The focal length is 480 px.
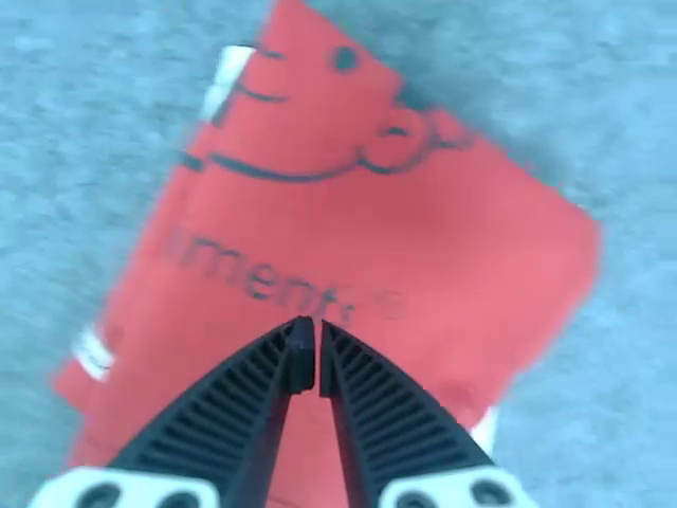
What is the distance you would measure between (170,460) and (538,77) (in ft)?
0.686

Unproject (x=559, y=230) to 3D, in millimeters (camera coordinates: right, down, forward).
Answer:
(91, -11, 206)

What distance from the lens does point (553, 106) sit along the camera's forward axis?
0.709 feet

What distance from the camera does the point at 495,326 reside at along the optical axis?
205 mm

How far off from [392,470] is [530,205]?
151 mm

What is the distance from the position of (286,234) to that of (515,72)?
0.125 metres

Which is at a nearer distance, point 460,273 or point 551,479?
point 460,273

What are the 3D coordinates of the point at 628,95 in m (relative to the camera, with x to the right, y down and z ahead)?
(0.131, -0.074, 0.223)

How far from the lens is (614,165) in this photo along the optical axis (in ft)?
0.736

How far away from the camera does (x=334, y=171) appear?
0.186m

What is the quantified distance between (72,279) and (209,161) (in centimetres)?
6.9

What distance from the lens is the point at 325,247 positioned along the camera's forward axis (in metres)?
0.187

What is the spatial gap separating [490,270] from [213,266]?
113 millimetres

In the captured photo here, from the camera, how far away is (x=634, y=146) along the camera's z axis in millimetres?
226

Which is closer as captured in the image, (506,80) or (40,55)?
(40,55)

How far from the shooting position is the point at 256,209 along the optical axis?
0.181 m

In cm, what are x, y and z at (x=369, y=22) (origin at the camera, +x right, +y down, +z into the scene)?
(0.9, -9.5, 19.6)

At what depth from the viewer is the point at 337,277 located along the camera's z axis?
0.621 feet

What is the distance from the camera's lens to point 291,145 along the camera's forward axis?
18.2 centimetres

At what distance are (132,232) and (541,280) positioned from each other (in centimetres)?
16.9

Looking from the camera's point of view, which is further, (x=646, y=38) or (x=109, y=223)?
(x=646, y=38)
